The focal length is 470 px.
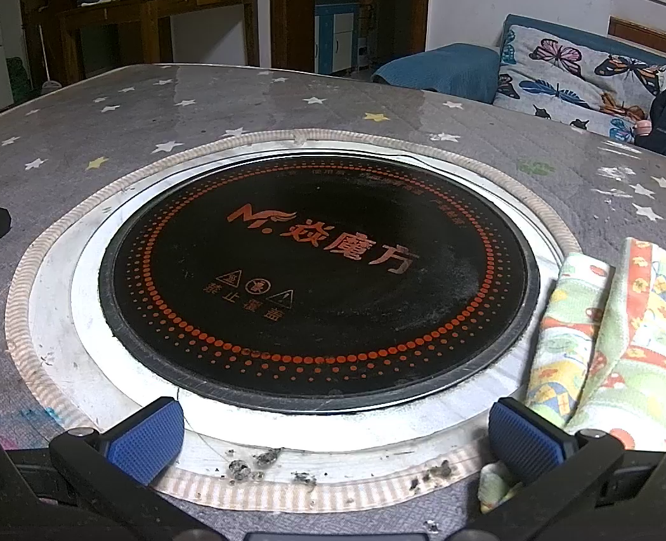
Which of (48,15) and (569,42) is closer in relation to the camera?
(569,42)

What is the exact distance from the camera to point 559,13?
1.452m

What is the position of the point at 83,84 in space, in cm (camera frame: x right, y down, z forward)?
(-38.0, -28.8, 60.2)

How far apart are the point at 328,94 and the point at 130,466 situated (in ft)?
1.445

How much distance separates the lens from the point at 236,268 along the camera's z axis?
0.222m

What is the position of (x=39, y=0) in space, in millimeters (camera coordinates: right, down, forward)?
(-2572, -2396, 3009)

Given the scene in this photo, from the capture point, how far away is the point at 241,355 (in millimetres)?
177

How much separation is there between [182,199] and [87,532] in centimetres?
25.2

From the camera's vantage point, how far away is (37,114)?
0.481 metres

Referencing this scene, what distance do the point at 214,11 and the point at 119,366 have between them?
2.526 metres

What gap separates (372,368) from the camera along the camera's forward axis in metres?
0.173

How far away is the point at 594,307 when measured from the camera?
18.4 cm

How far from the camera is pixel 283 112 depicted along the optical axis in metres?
0.413

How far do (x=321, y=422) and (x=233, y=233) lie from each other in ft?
0.425

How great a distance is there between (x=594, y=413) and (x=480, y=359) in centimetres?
5.6

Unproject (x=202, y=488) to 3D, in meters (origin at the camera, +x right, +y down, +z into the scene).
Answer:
(-0.041, 0.067, 0.130)

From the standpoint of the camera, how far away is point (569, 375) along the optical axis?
150mm

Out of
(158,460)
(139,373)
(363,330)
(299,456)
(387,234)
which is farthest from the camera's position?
(387,234)

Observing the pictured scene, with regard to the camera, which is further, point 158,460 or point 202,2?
point 202,2

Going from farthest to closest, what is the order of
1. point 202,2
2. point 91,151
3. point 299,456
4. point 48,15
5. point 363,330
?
1. point 48,15
2. point 202,2
3. point 91,151
4. point 363,330
5. point 299,456

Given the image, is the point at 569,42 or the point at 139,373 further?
the point at 569,42

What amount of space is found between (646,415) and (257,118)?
37.5 centimetres

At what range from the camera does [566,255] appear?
0.765 feet
